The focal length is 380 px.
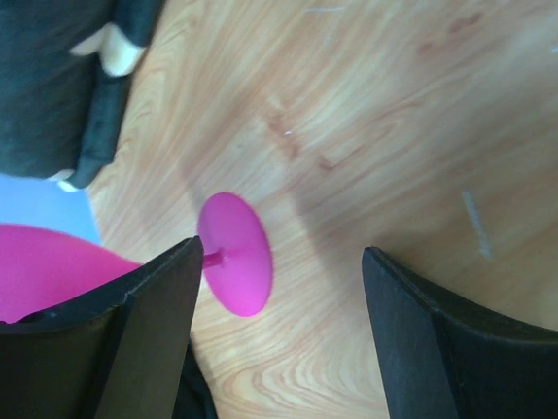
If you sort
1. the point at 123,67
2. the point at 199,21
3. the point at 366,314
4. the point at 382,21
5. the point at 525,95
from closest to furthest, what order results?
the point at 525,95 → the point at 382,21 → the point at 366,314 → the point at 199,21 → the point at 123,67

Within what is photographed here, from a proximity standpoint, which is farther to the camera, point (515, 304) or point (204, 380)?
point (204, 380)

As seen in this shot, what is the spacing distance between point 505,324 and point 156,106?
0.845ft

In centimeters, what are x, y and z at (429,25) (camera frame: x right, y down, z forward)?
(4.9, -6.0, 12.1)

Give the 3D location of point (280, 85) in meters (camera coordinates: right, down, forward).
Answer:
(0.001, -0.058, 0.176)

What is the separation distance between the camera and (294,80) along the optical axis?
16.9cm

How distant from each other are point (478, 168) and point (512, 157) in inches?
0.40

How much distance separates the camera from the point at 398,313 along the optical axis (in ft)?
0.337

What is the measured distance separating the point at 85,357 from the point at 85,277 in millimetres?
100

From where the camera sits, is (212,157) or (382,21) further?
(212,157)

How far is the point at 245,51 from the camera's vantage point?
0.626ft

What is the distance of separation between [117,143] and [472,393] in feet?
1.124

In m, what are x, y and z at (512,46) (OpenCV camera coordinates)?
(0.066, -0.046, 0.105)

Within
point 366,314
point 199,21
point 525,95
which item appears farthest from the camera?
point 199,21

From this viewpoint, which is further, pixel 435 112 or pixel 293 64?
pixel 293 64

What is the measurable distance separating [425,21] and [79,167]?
1.178 feet

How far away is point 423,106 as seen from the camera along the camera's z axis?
12.7 cm

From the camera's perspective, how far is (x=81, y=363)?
0.208ft

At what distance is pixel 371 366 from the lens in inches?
6.37

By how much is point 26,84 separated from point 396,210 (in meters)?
0.244

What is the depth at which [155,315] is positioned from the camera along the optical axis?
0.322 ft

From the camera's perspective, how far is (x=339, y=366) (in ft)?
0.578

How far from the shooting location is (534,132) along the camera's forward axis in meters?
0.104
